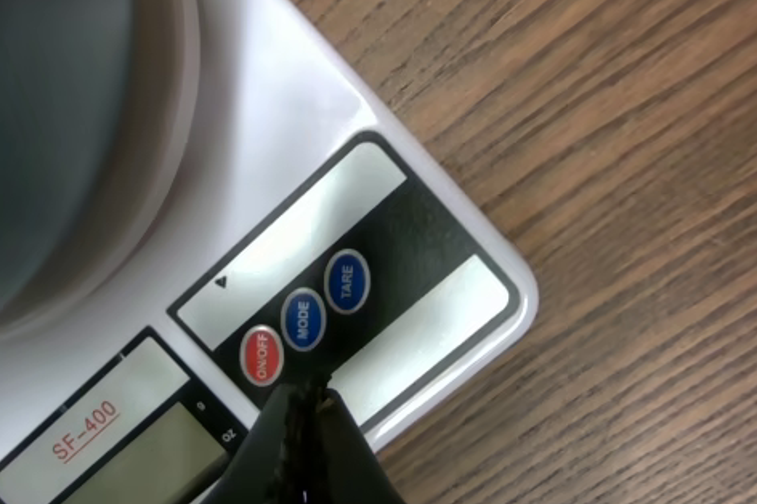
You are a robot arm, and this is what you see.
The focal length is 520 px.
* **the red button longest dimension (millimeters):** 15
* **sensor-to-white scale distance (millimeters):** 126
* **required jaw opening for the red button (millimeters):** 11
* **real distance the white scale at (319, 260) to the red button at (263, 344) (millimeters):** 25
